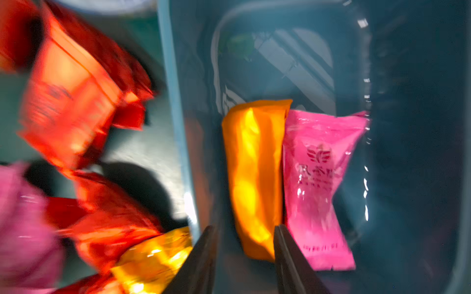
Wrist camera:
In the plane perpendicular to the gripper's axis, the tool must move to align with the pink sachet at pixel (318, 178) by 6.1 cm right and 1.0 cm up.
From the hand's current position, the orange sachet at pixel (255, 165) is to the right.
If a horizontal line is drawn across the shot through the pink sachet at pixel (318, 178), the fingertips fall below it.
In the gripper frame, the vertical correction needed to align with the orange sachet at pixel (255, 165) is 2.2 cm up.
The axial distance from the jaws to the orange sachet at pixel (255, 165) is 3.9 cm.
